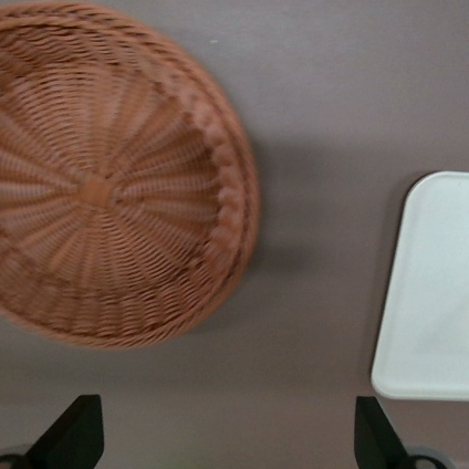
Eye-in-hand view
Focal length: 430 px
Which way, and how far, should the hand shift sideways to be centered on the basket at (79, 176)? That's 0.155 metres left.
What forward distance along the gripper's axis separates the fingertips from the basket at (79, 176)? Around 0.246 metres forward.
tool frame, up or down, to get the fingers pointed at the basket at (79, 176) You'd move up.
